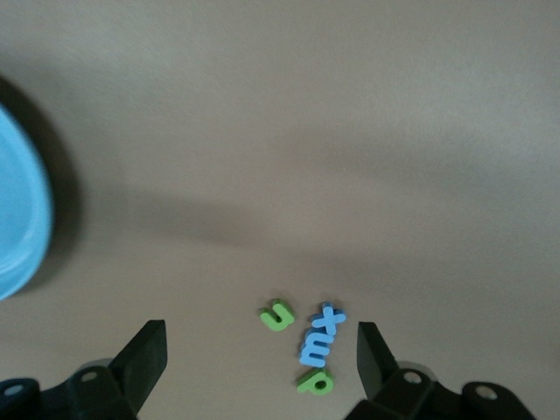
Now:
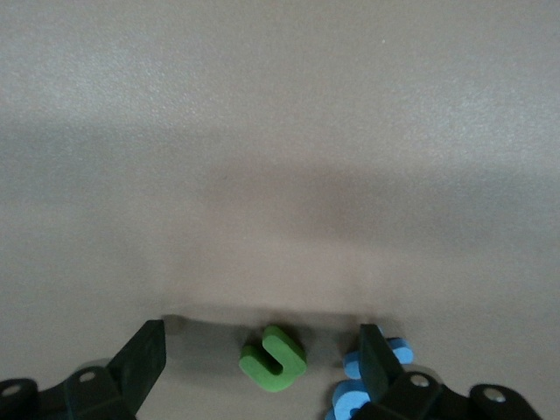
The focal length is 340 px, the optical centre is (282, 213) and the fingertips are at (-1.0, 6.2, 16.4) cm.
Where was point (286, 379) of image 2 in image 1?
[283, 325]
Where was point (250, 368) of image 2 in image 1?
[265, 319]
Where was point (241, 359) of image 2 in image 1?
[260, 314]
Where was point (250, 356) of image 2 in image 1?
[266, 313]
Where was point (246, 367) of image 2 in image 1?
[263, 318]
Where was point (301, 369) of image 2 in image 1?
[291, 320]
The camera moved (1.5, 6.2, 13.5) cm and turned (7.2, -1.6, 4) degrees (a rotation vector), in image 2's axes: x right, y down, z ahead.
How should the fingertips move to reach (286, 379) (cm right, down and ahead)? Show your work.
Same point in image 1: (283, 325)
Lens distortion: small, but the point shifts too little to triangulate reliably
Depth ~ 14.7 cm
Right of the camera = (x - centre x) * depth / focal length = (286 - 282) * 14.7 / 340 = 0.2 cm
Down from the camera = (y - centre y) * depth / focal length = (379 - 213) * 14.7 / 340 = 7.2 cm
From the fingertips = (right, down, depth) - fingertips = (0.2, 7.2, 14.7) - (-1.0, 6.2, 16.4) = (1.2, 1.0, -1.7) cm
If I closed now, would that point be between the fingertips? yes
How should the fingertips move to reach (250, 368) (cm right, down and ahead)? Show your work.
Same point in image 1: (265, 319)
Lens distortion: small
Corrected for the turn = (265, 319) rotated by (-7.2, 1.6, -4) degrees = (283, 369)
Shift in x = 283 - 250 = 33 px
Pixels from centre = 283 - 282 = 1 px
Depth = (focal length * move right - pixels from centre * move ahead) / shift = (340 * 1.5 - 1 * 13.5) / 33 = (510 - 13.5) / 33 = 496.5 / 33 = 15.0 cm
Right of the camera = (x - centre x) * depth / focal length = (250 - 282) * 15.0 / 340 = -1.4 cm
Down from the camera = (y - centre y) * depth / focal length = (368 - 213) * 15.0 / 340 = 6.8 cm
From the fingertips = (right, down, depth) - fingertips = (-1.4, 6.8, 15.0) - (-1.0, 6.2, 16.4) = (-0.4, 0.6, -1.4) cm
If I closed now, would that point be between the fingertips? yes
